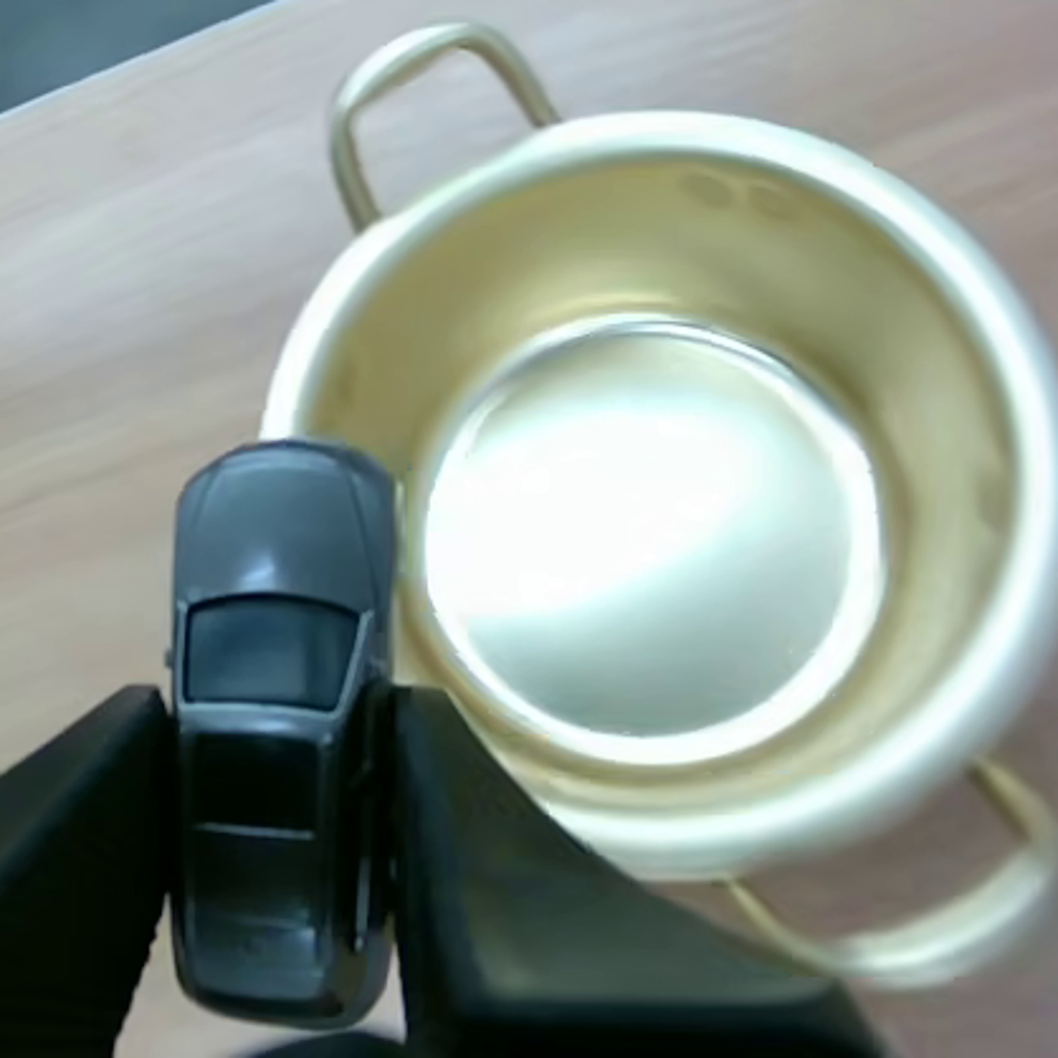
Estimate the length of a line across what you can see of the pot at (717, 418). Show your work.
True size ≈ 15.8 cm
Edge pixels: (278, 374), (1056, 632)
Size in pixels = √((1056 − 278)² + (632 − 374)²) = 820 px
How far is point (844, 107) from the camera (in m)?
0.285
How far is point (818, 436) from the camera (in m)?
0.243
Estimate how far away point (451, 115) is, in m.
0.321
